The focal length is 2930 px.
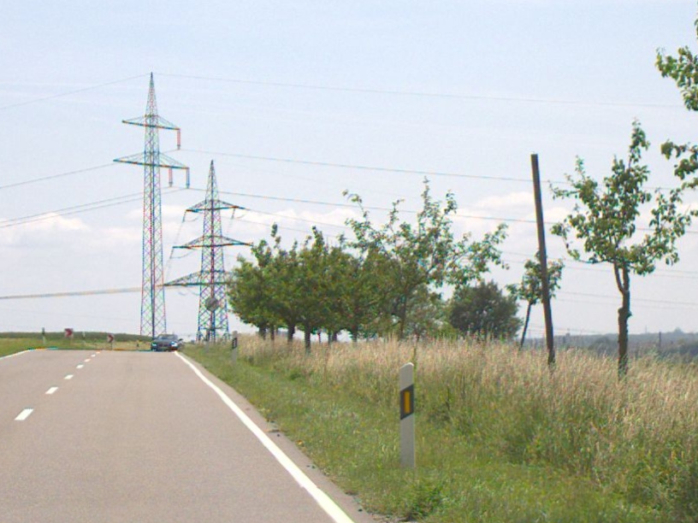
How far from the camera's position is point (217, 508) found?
21.7 meters

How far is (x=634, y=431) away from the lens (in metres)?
25.9

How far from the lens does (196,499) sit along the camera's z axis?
22746mm

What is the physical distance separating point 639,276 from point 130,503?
10570 mm

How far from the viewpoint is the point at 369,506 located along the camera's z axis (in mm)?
22133

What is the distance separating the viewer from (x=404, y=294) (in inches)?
2886

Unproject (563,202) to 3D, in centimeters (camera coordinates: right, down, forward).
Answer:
(267, -74, 3681)

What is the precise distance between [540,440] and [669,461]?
7.04m

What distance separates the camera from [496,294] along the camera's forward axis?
63.5 metres

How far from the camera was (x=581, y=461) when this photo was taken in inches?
1086

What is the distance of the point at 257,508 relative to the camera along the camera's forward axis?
71.4 feet

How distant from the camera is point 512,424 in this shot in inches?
1342

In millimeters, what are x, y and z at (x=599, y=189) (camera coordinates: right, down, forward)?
(2683, -774, 31778)

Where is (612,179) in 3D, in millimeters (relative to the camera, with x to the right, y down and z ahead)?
(2831, -870, 31788)

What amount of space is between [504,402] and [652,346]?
4136 millimetres

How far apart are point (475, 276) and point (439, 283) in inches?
37.8
